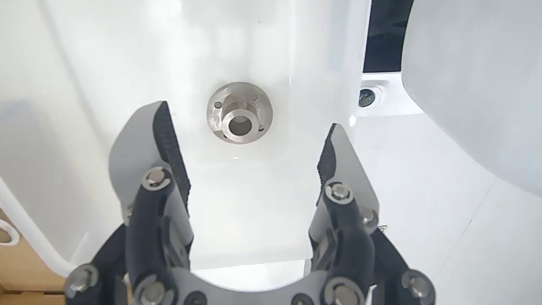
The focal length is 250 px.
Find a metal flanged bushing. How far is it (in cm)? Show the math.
Pixel: (239, 110)
Edges: (207, 113), (272, 113)
Span in pixels = 272 − 207 = 65 px
Physical span ≈ 5.4 cm
Distance = focal length × physical span / span in pixels = 250 × 5.4 / 65 = 20.8 cm
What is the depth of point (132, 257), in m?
0.066
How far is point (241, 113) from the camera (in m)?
0.197
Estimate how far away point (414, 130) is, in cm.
105.8
